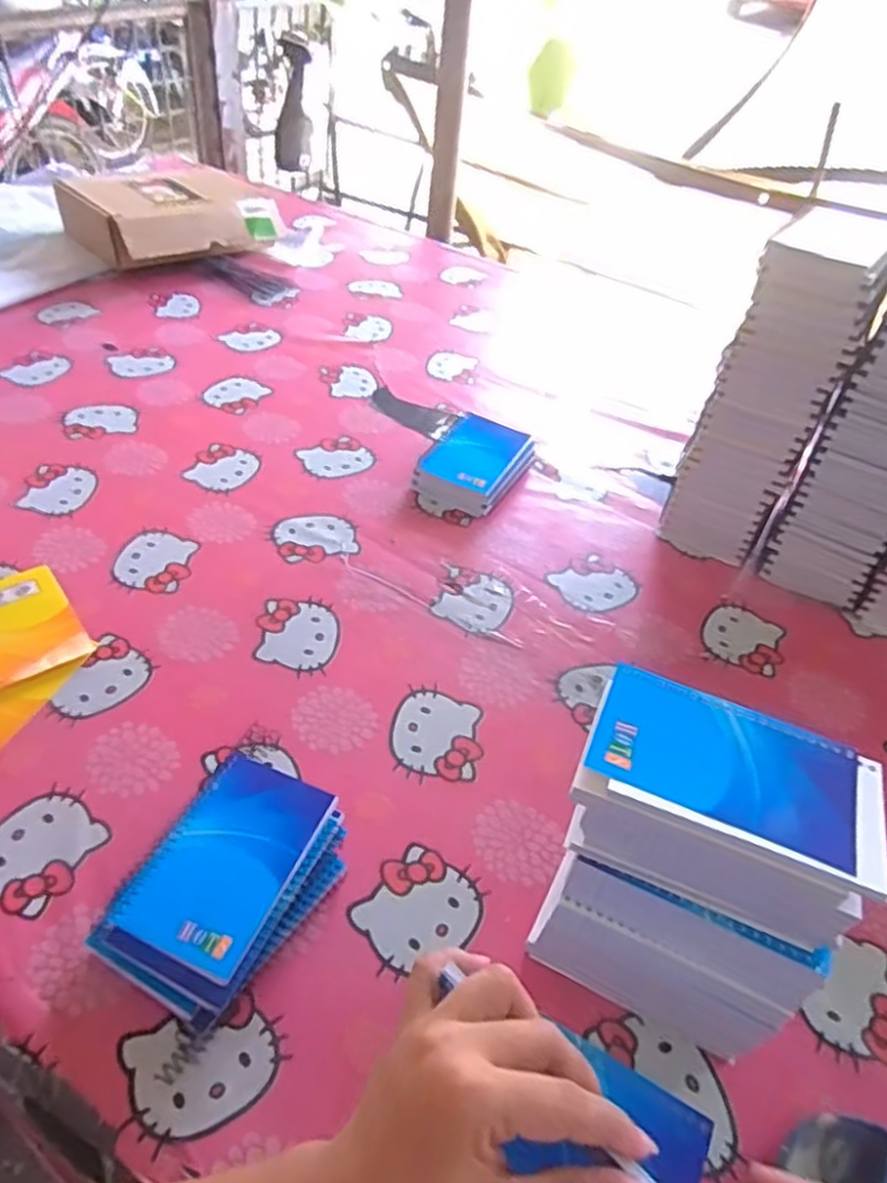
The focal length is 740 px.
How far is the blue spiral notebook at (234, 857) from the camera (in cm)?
46.2
